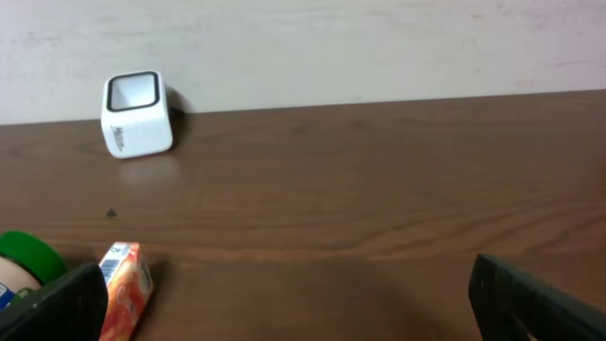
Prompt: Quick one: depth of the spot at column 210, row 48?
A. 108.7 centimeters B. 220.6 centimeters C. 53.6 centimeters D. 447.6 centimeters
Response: C.

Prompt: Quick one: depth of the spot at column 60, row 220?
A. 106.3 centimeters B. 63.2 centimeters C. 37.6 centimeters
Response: C.

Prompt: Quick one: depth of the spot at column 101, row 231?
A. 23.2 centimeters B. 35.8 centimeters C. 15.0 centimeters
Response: B.

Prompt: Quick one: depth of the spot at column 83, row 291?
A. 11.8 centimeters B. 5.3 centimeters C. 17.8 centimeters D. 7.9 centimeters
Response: D.

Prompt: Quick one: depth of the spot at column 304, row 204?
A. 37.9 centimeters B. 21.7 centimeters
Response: A.

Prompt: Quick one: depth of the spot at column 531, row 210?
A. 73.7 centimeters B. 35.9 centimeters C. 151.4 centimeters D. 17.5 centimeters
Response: B.

